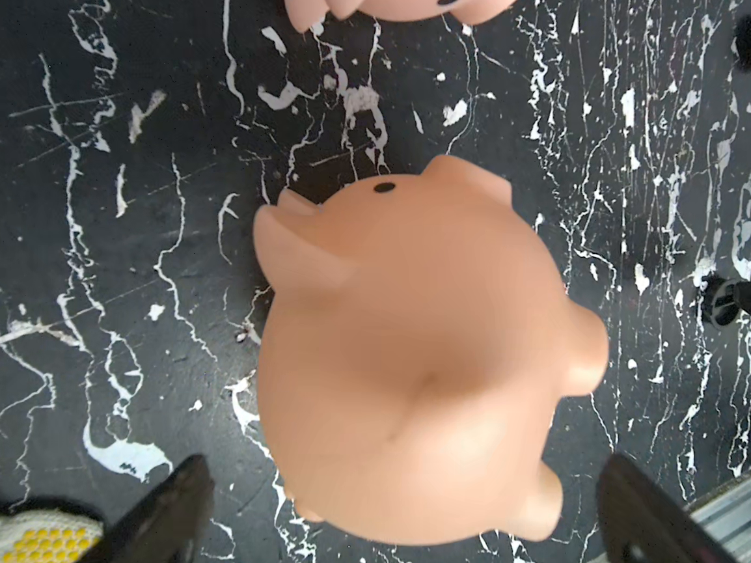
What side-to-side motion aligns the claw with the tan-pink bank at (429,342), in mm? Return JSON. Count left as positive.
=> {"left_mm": -5}
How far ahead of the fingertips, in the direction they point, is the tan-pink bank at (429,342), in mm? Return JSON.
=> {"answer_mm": 25}
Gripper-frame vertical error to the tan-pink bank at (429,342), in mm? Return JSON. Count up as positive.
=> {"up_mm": 15}
